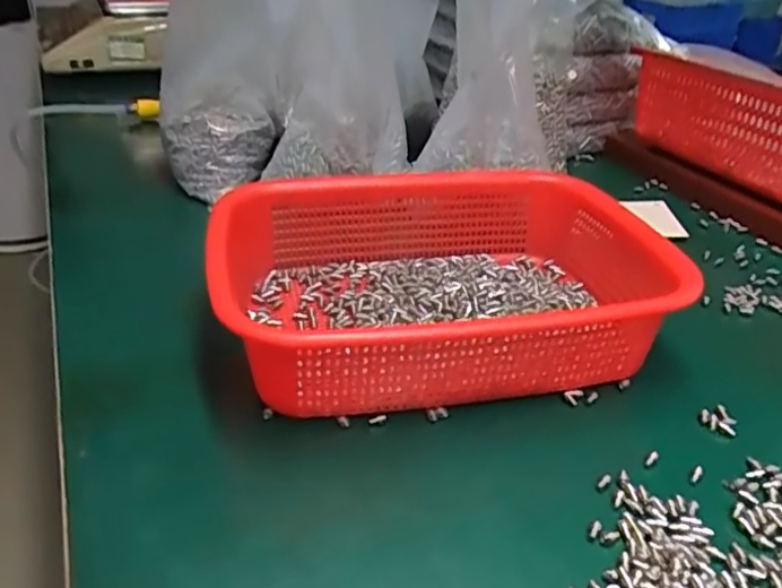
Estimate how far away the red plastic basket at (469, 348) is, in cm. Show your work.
Edges: (208, 299), (703, 274)
Real size ≈ 33.2 cm
Size in the image = √((703 − 208)² + (299 − 274)²) = 496 px
Focal length ≈ 650 px
Distance from the camera = focal length × real size / size in the image = 650 × 33.2 / 496 = 43.5 cm
